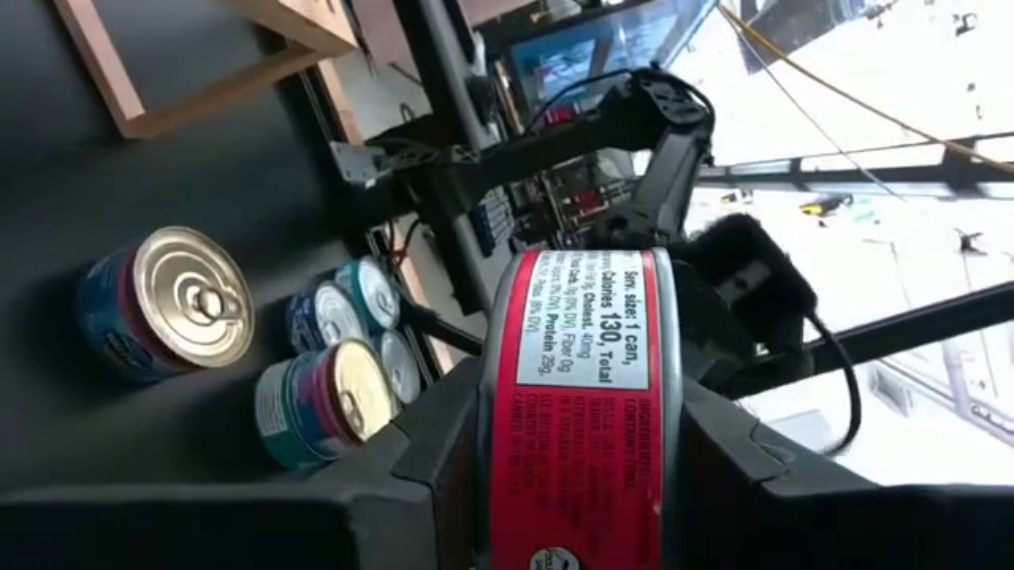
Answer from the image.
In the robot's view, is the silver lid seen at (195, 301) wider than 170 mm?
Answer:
No.
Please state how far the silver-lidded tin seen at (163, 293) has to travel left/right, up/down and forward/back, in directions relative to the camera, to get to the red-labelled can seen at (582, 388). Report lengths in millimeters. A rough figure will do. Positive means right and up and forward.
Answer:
(201, -14, -195)
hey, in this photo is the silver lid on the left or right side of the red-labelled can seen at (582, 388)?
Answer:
left
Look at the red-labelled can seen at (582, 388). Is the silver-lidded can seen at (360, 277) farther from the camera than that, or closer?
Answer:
farther
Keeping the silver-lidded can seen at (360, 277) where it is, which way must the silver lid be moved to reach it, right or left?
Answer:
right
